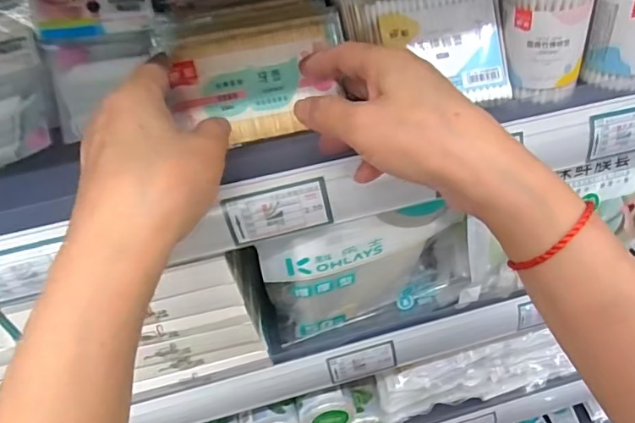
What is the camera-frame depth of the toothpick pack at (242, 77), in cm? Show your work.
Opposite edges: (170, 86), (335, 86)
Real size across the view: about 11.0 cm
Size in pixels = 335 - 170 = 165 px
Focal length: about 510 px
Distance from the camera = focal length * real size / size in pixels = 510 * 11.0 / 165 = 34.0 cm
